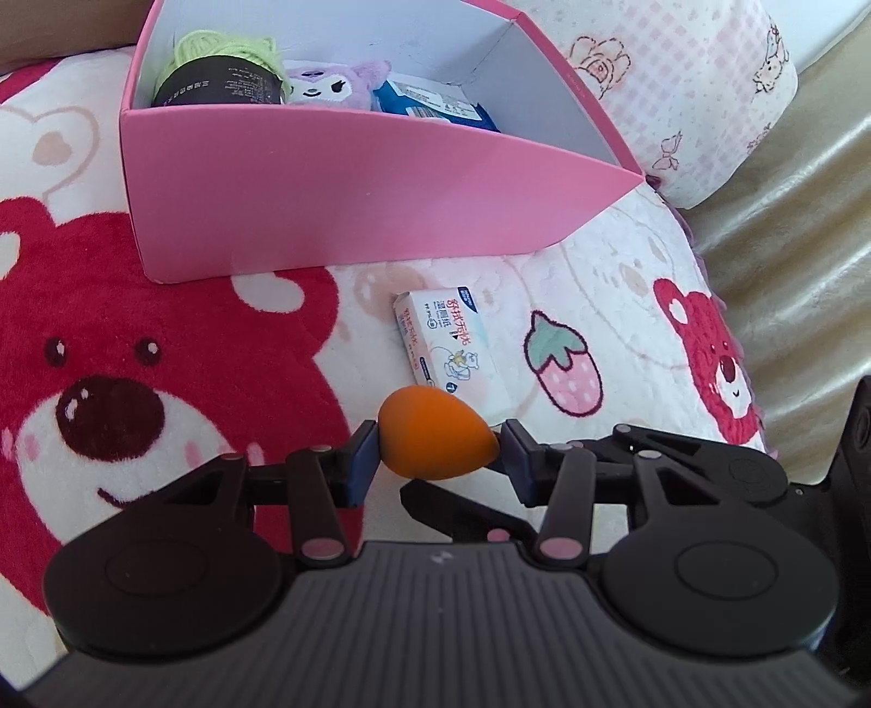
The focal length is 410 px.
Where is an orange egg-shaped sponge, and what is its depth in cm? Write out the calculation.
Position in the image: (430, 436)
Opposite edges: (434, 388), (442, 479)
Size in the image = √((442 - 434)² + (479 - 388)²) = 91 px
True size ≈ 3.4 cm
Depth = focal length · true size / size in the image = 410 · 3.4 / 91 = 15.3 cm
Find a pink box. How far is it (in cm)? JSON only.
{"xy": [231, 190], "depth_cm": 12.9}
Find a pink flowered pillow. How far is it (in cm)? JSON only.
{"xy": [694, 79], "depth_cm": 37.7}
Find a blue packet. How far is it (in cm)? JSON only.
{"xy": [400, 97], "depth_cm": 26.3}
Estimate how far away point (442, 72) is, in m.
0.33
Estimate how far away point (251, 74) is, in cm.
14.6
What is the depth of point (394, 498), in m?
0.18
